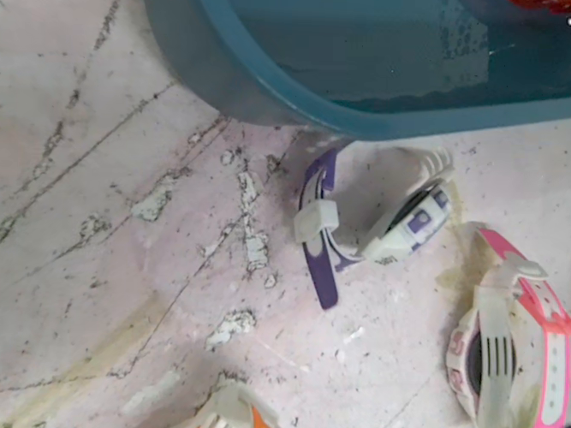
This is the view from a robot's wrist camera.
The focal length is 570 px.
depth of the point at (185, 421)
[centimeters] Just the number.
18.1
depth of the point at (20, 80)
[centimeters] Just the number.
15.6
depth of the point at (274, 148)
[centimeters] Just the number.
19.4
